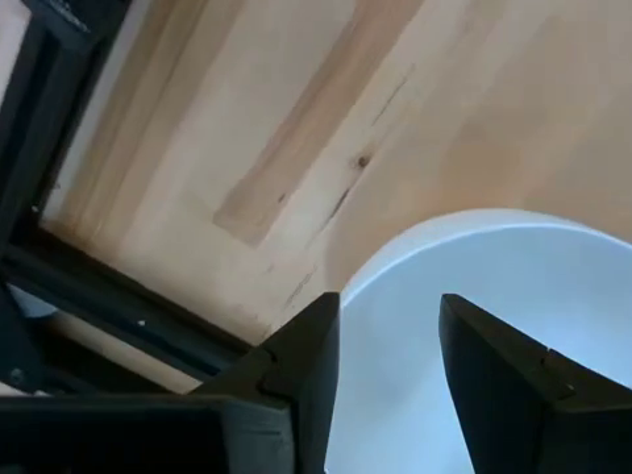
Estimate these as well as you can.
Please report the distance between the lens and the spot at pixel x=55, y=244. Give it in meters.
Estimated at 0.209 meters.
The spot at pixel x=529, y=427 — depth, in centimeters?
That's 6.1 centimeters.
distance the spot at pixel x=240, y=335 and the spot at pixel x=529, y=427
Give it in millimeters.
~179 millimeters
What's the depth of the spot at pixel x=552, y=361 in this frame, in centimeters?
The camera is 6.7 centimeters from the spot at pixel x=552, y=361.
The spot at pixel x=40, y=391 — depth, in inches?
Roughly 8.7 inches.
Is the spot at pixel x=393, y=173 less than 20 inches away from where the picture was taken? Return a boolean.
True
